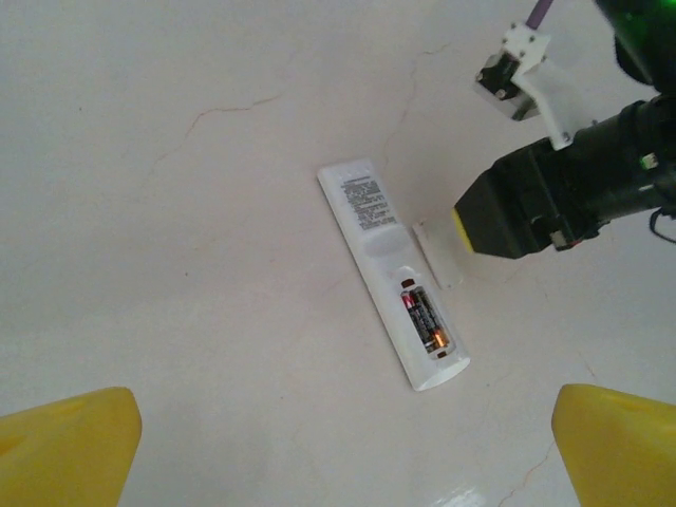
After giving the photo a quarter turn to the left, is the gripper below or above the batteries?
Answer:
below
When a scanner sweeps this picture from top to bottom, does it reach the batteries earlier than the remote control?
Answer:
no
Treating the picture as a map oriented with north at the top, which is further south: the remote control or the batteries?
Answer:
the batteries
